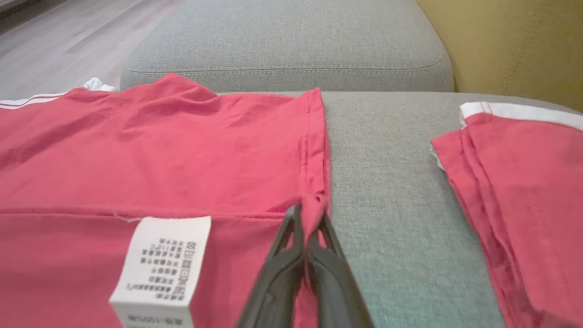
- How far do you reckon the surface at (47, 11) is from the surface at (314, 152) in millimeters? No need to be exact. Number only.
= 2926
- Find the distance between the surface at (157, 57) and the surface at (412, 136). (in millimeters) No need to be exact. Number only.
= 411
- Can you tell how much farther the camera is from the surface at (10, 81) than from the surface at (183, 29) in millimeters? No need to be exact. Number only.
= 811
